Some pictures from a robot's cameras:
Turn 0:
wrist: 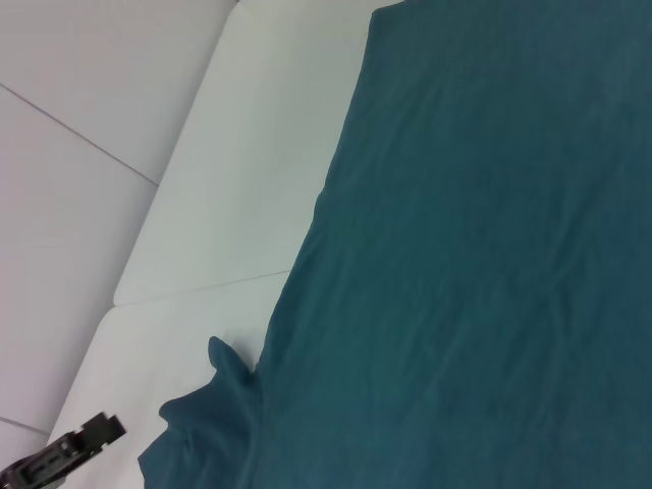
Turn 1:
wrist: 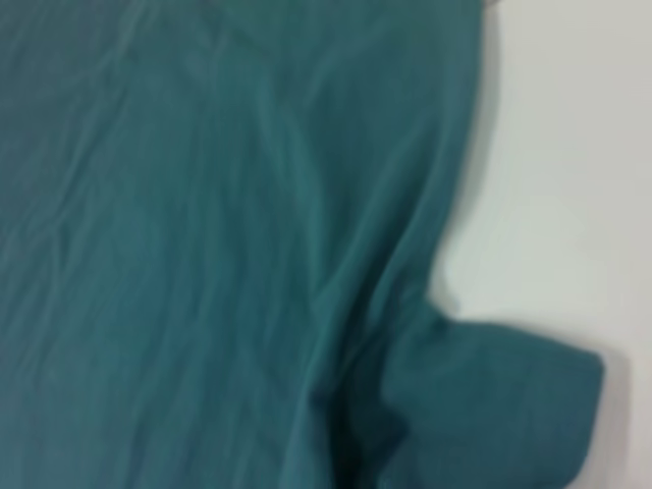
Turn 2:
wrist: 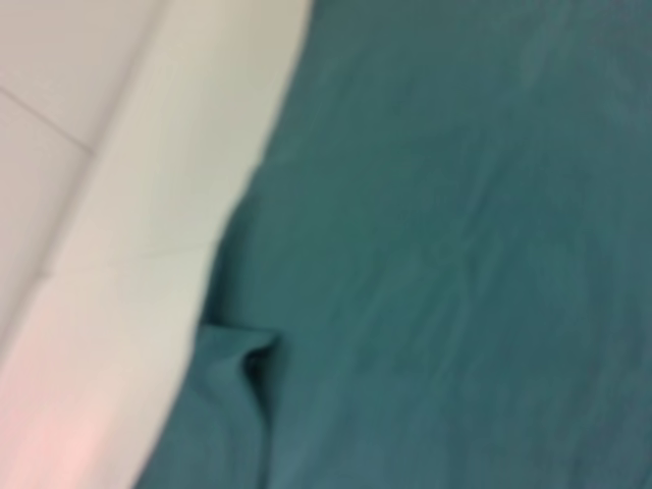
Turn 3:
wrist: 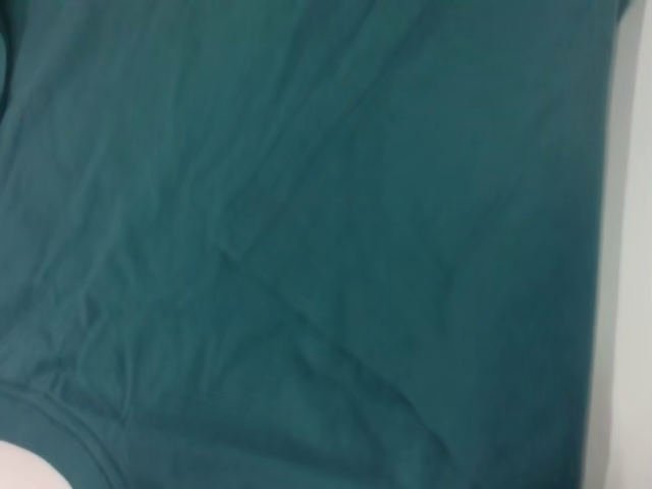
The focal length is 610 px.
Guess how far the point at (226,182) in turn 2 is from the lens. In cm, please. The camera is 62.8 cm from the point at (226,182) in turn 2.
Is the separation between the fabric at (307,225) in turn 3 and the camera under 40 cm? yes
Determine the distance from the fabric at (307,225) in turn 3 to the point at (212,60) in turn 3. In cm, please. 10.9 cm
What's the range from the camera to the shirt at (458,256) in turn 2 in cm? 39.4 cm, roughly.
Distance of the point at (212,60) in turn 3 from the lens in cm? Looks like 30.9 cm.
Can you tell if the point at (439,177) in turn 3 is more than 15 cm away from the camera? yes
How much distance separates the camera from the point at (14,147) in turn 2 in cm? About 83.8 cm from the camera.
